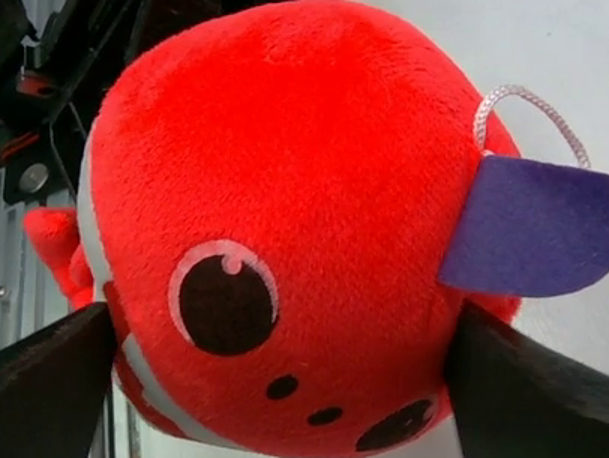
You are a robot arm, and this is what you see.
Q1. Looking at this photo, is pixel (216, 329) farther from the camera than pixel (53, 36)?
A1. Nope

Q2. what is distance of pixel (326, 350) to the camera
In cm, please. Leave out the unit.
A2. 11.7

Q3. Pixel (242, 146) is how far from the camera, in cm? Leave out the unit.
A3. 11.5

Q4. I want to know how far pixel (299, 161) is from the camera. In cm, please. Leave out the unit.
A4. 11.5

